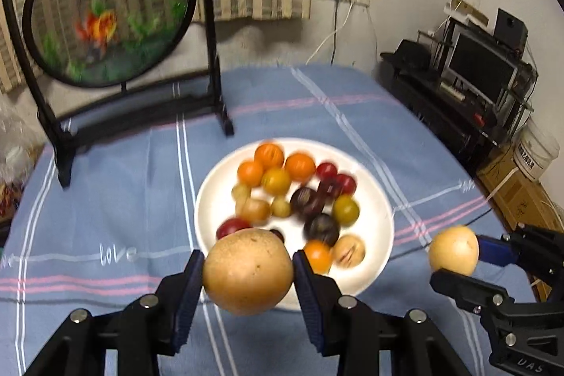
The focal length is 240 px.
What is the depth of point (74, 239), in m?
0.298
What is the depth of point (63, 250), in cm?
28.3
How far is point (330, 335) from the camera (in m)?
0.066
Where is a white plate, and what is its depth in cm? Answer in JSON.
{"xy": [215, 205], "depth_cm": 31.7}
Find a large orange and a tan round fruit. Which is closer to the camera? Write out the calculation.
Large orange: at (270, 154), depth ≈ 34.2 cm
Tan round fruit: at (248, 271), depth ≈ 10.1 cm
Depths: 10.1 < 34.2
Closer to the camera: tan round fruit
